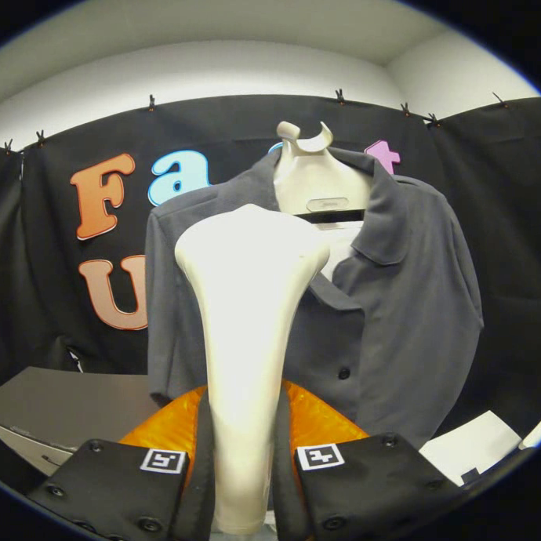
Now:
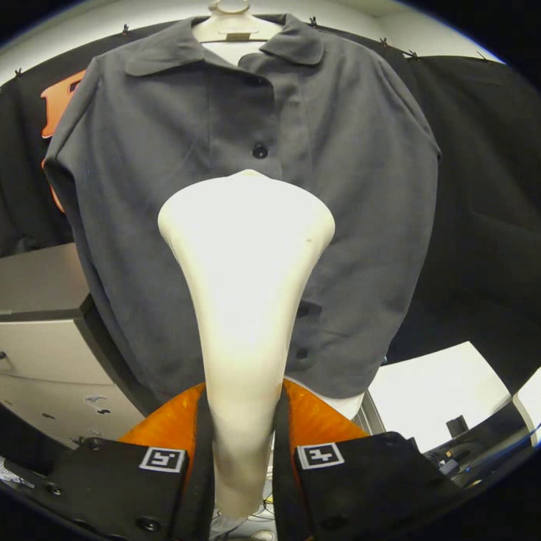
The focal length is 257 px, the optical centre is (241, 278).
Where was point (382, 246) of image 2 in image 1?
[425, 407]
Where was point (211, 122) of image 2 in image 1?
[310, 345]
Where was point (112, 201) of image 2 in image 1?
hidden
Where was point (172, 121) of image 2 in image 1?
hidden
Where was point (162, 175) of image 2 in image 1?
hidden
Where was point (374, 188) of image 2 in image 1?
[427, 371]
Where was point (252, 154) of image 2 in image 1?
[342, 370]
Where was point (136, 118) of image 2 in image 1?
hidden
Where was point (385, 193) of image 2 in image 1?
[435, 372]
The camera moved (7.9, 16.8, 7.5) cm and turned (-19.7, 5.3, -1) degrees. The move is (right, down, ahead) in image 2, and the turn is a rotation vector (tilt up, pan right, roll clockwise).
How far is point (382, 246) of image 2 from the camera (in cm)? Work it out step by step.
Match in image 1: (425, 407)
Lens distortion: too large to triangulate
Estimated depth ≈ 27.6 cm
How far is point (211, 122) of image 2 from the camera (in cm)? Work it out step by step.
Match in image 1: (310, 345)
Lens distortion: too large to triangulate
Estimated depth ≈ 21.0 cm
